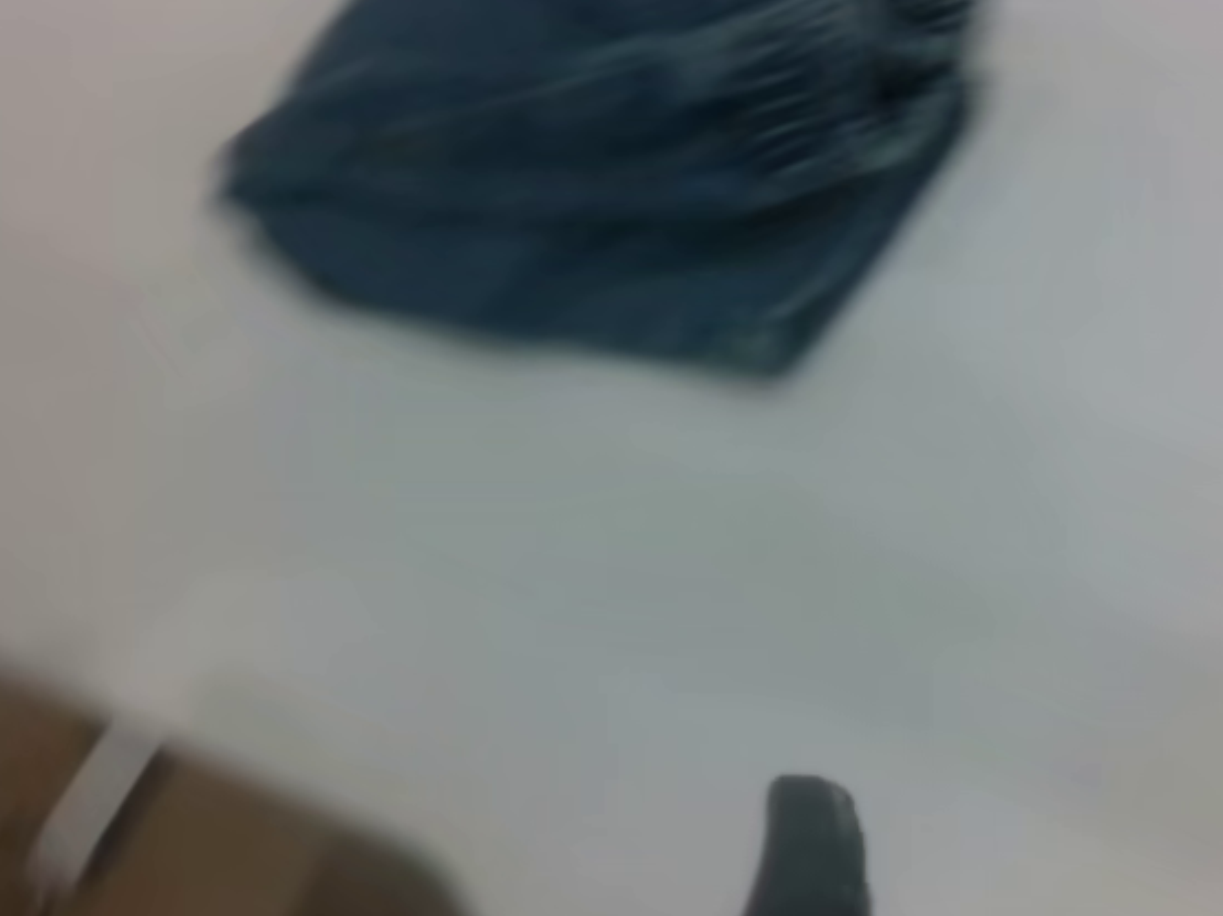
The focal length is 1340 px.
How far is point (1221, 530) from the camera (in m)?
0.462
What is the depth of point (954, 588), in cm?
46.2
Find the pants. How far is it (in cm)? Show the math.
Position in the image: (612, 166)
Edge pixels: (226, 172), (939, 172)
Apparent size = 939 - 226 = 713 px
True size ≈ 29.2 cm
Distance from the camera = focal length × true size / apparent size = 1340 × 29.2 / 713 = 54.9 cm
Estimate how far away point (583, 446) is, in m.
0.507
